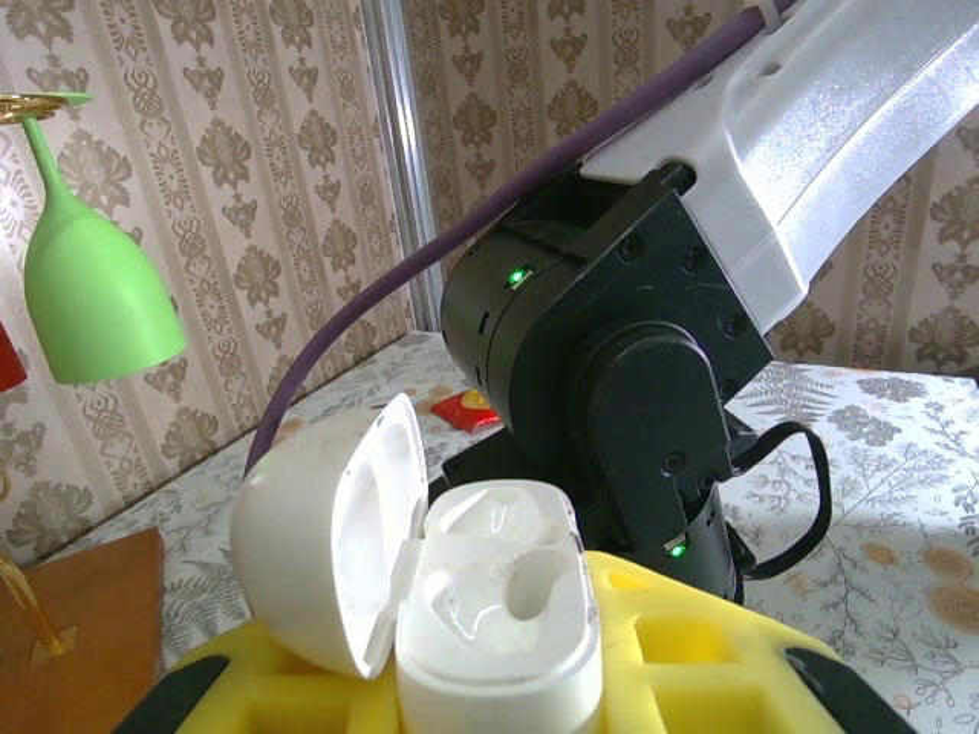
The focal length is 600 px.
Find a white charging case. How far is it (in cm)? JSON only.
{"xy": [474, 584], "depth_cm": 6.7}
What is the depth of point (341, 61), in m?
0.766
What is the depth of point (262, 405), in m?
0.709
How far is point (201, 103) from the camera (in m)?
0.604
